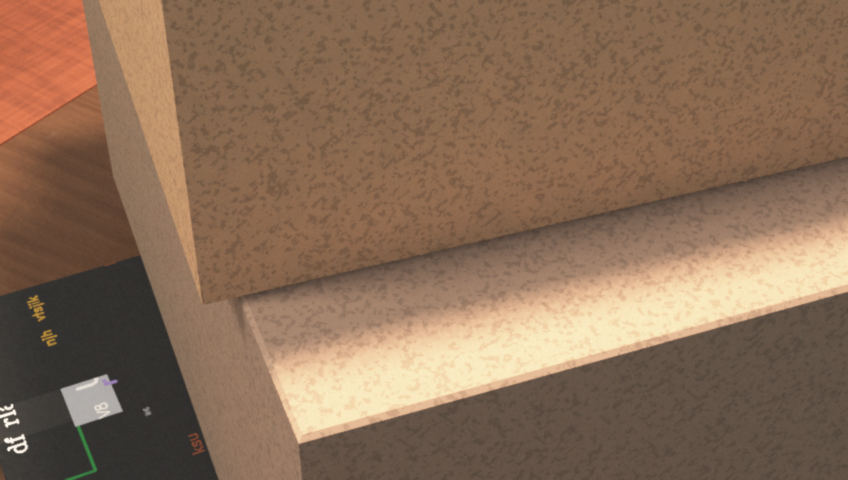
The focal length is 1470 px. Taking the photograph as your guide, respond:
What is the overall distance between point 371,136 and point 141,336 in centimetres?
16.2

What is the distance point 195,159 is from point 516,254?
5.6 cm

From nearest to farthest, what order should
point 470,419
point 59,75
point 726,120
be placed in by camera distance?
1. point 470,419
2. point 726,120
3. point 59,75

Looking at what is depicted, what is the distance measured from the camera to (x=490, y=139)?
0.223 metres

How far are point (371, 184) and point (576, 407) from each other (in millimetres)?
46

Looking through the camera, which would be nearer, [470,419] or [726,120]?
[470,419]

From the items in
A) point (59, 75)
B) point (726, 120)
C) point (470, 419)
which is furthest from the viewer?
point (59, 75)

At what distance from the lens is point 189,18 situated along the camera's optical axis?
0.193m

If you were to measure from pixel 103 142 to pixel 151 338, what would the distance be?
3.93 inches

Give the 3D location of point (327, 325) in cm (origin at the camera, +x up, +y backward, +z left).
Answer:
(-1.3, -22.3, 1.5)

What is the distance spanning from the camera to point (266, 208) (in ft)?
0.713

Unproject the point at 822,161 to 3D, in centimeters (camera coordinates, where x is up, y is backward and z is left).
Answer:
(1.3, -25.2, -6.8)

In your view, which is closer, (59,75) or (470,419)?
(470,419)

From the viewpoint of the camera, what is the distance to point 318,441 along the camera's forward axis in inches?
8.14

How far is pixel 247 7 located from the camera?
195 millimetres

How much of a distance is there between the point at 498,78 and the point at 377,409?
2.03 inches

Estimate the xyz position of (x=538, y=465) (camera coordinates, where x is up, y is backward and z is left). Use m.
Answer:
(-0.035, -0.229, -0.018)

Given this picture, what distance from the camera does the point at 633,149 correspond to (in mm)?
235

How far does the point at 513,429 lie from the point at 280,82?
0.063 meters

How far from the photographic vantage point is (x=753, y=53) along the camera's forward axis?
0.756 ft

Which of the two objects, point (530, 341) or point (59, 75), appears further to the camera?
point (59, 75)

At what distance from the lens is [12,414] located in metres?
0.340

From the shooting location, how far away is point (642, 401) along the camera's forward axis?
0.748 feet
